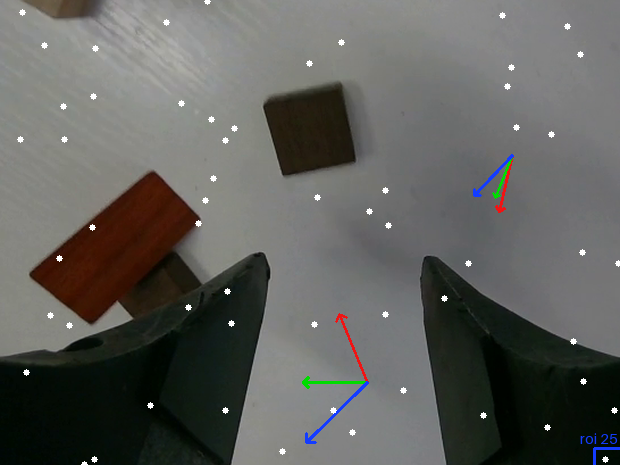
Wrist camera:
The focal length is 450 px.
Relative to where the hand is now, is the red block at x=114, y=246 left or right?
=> left
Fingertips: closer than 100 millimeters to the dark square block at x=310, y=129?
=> yes
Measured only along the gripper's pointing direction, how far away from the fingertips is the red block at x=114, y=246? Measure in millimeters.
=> 18 millimeters
